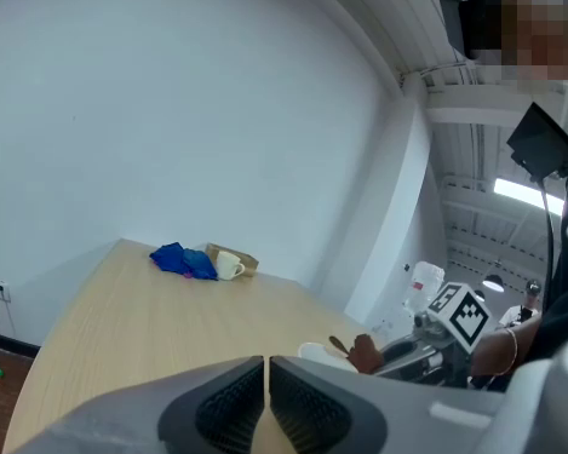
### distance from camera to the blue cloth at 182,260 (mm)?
About 510 millimeters.

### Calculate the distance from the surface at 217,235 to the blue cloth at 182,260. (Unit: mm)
About 270 millimeters.

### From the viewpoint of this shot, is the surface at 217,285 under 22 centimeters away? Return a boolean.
False

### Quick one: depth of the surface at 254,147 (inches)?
About 32.1 inches.

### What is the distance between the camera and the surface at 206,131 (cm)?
About 69.5 centimeters.

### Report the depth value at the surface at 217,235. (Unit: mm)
About 770 millimeters.

